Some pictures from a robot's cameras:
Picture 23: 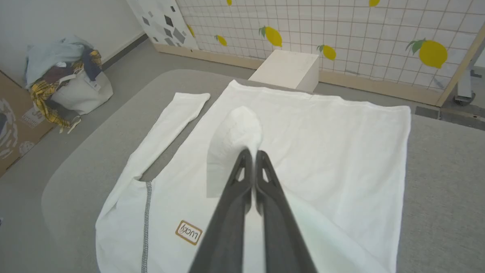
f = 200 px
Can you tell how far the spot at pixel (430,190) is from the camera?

about 9.4 inches

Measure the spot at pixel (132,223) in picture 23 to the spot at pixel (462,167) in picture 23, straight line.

about 18.8 inches

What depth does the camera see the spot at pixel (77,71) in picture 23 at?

about 47.0 inches

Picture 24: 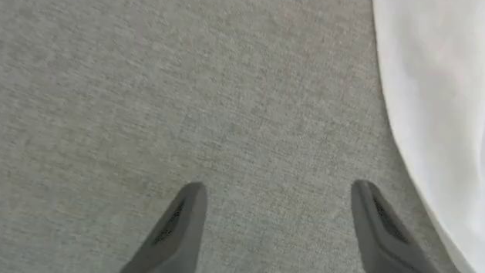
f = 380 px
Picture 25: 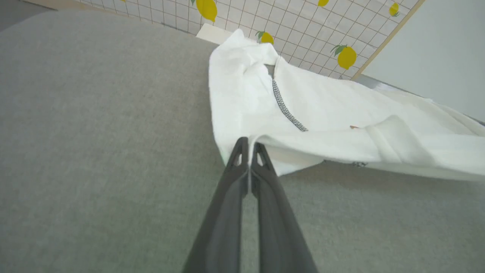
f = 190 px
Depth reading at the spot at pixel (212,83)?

about 8.4 inches

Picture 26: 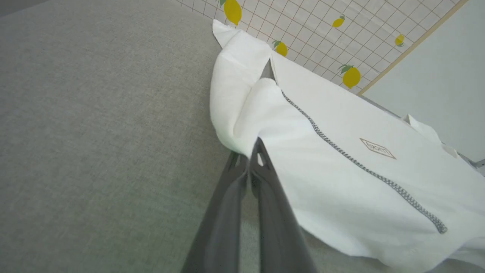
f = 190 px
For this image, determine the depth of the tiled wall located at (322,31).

about 29.3 inches

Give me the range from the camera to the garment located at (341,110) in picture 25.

about 10.3 inches

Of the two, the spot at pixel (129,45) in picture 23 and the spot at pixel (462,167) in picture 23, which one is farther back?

the spot at pixel (129,45) in picture 23

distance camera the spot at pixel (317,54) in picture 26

about 32.0 inches

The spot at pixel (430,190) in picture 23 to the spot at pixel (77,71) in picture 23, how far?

about 64.3 inches

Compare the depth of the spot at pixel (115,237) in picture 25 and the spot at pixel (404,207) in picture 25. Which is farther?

the spot at pixel (404,207) in picture 25

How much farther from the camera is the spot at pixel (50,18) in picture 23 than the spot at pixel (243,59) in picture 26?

42.6 inches

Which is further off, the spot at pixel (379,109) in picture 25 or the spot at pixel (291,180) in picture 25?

the spot at pixel (379,109) in picture 25

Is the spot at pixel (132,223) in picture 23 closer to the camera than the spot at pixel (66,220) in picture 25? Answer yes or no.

no

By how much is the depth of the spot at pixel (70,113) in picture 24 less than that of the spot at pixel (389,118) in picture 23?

7.4 inches

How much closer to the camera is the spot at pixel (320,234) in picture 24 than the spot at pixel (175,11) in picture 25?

23.0 inches

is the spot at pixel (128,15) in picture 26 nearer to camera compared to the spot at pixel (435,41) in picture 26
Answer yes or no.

yes

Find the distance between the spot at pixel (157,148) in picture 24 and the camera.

about 5.6 inches

